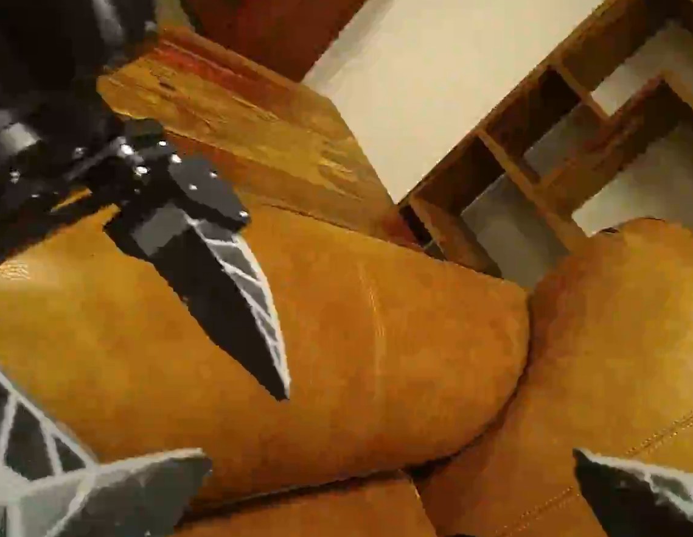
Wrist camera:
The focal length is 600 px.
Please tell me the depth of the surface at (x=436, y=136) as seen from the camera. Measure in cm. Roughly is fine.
Roughly 215 cm.

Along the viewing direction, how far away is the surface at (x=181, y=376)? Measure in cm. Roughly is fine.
About 37 cm.

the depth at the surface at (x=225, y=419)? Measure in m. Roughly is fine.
It's roughly 0.40 m from the lens.

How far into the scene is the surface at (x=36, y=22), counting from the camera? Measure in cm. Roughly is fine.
13 cm.

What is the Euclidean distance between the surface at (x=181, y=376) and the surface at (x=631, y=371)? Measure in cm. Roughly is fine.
roughly 53 cm

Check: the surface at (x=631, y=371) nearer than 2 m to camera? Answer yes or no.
yes

